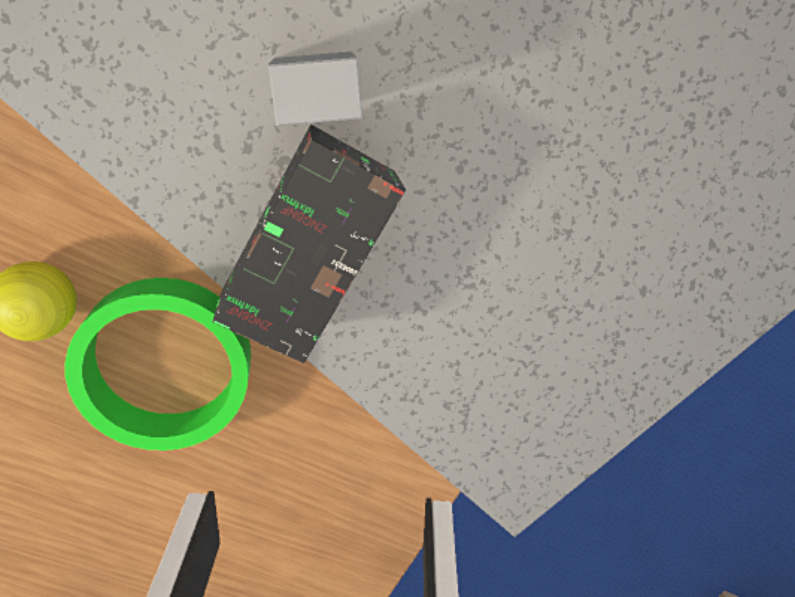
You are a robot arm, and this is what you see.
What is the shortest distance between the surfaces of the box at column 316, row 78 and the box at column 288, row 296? About 0.8 cm
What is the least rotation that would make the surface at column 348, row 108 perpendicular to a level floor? About 90 degrees
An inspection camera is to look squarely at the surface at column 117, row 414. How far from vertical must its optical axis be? About 90 degrees
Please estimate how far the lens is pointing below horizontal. About 66 degrees
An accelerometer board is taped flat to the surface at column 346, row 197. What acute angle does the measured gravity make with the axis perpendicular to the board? About 0 degrees
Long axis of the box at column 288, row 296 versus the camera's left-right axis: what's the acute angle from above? About 60 degrees
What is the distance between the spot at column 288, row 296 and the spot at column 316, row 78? About 10.5 cm
